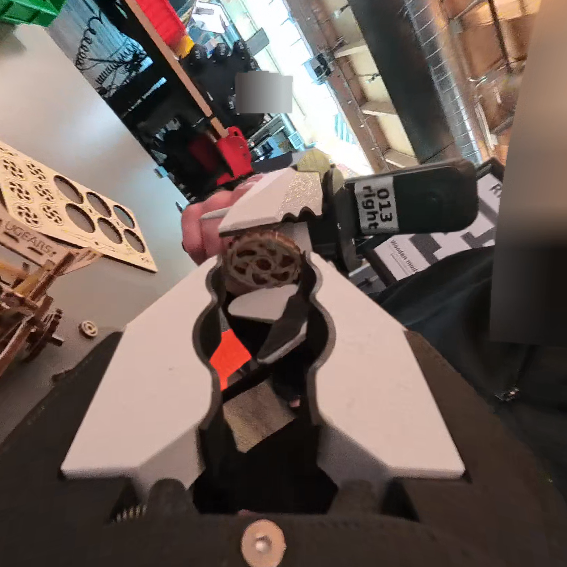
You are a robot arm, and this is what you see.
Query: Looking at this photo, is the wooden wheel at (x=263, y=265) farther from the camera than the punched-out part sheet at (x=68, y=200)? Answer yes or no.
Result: no
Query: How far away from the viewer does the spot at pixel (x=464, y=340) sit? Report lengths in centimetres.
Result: The depth is 27.8 centimetres.
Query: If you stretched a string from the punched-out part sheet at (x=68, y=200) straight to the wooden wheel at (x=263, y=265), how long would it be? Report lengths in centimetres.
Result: That's roughly 26.3 centimetres.
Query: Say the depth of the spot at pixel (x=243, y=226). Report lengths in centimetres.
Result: Looks like 14.3 centimetres.
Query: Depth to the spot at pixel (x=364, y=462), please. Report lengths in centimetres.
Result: Approximately 6.4 centimetres.
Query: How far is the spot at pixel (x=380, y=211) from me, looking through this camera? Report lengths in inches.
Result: I'd say 10.4 inches.
